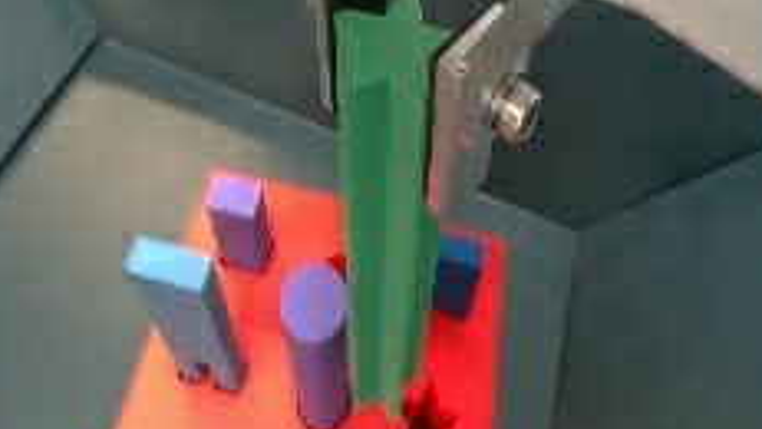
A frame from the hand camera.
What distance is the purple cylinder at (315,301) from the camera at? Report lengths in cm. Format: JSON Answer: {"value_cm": 24.7}
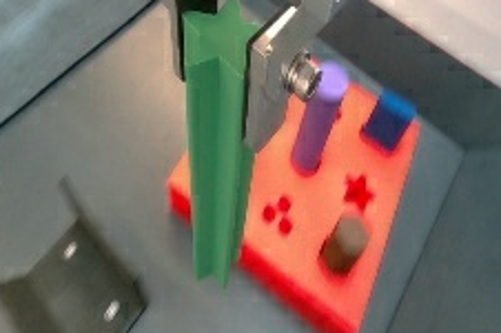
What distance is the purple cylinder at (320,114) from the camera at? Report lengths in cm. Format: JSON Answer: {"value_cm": 34.2}
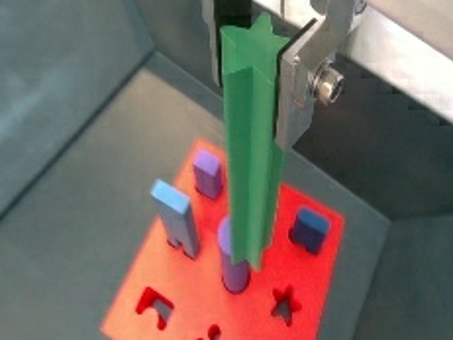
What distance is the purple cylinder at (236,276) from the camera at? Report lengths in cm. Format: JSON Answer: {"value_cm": 33.4}
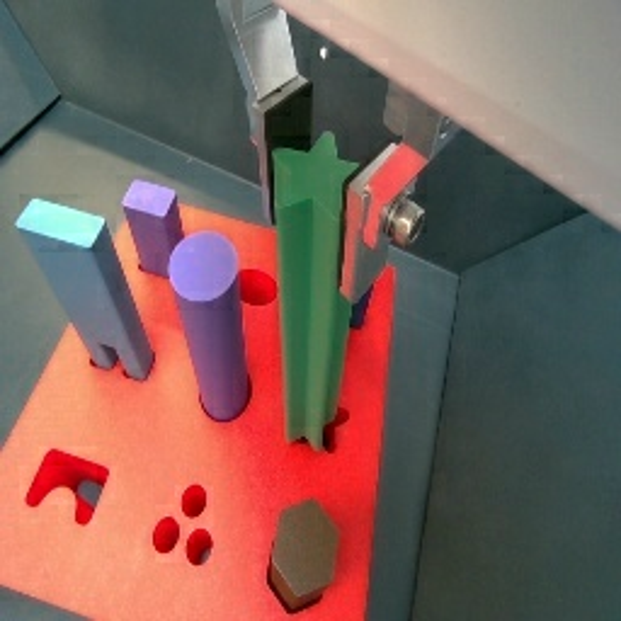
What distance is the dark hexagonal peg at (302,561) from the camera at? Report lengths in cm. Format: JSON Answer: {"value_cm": 17.2}
